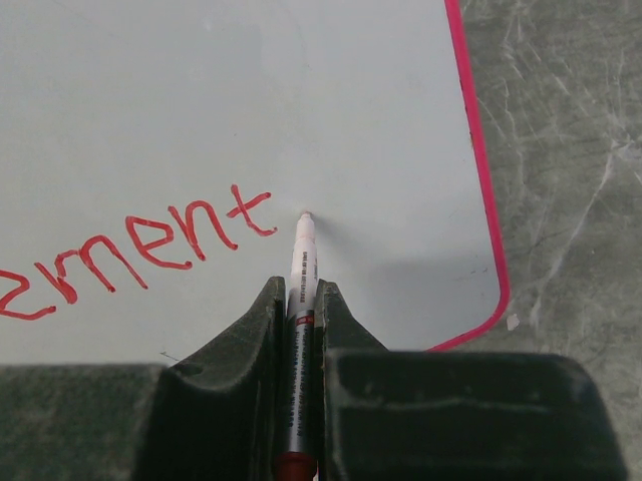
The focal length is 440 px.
**Question:** Is the point at 580,451 farther from the camera than the point at 417,52?
(1) Yes
(2) No
**Answer:** 2

**Question:** Is the point at 475,185 farther from the camera than the point at 451,334?
(1) No
(2) Yes
**Answer:** 1

**Question:** Is the point at 421,314 farther from the camera than the point at 337,342?
(1) Yes
(2) No
**Answer:** 1

**Question:** How far back from the lens is the point at 173,35?
(1) 0.30 meters
(2) 0.16 meters
(3) 0.05 meters
(4) 0.09 meters
**Answer:** 2

**Question:** The point at 173,35 and the point at 451,334: distance?
(1) 0.37 meters
(2) 0.21 meters
**Answer:** 2

